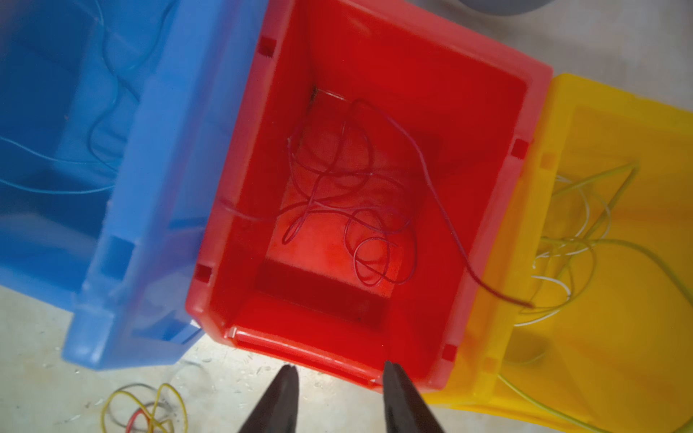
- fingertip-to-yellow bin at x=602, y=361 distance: 175 mm
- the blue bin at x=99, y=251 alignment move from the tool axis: 66 mm left; 54 mm up
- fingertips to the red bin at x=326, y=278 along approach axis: 84 mm
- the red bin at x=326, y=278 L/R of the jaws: left
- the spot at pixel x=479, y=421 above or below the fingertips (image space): below
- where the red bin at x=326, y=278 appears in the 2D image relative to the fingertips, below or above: above
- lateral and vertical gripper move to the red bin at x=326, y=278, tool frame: 13 mm left; 23 mm down
